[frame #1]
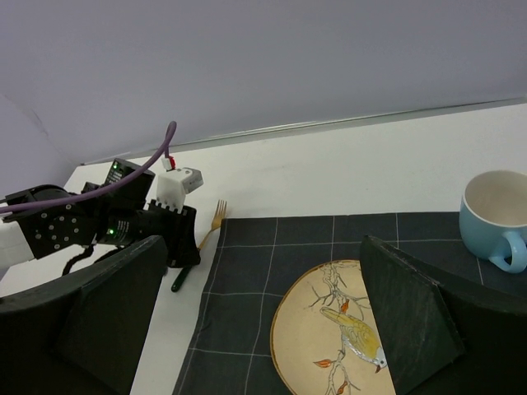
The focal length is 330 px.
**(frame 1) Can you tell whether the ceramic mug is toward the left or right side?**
right

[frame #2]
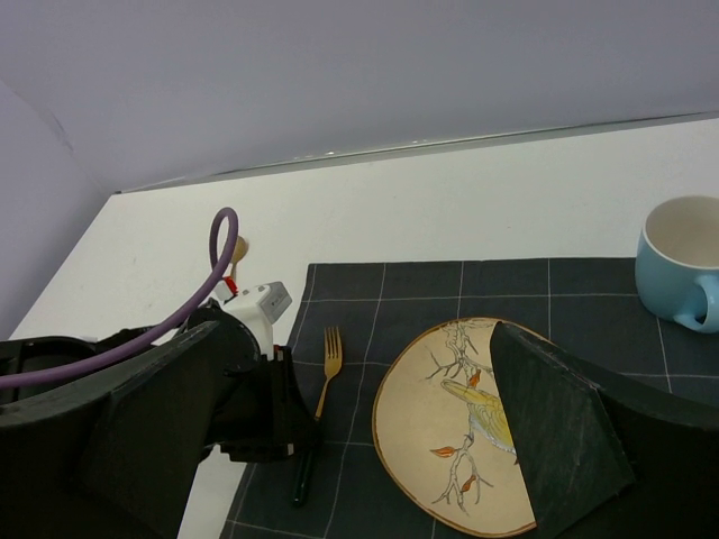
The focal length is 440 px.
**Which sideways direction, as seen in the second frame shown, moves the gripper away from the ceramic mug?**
left

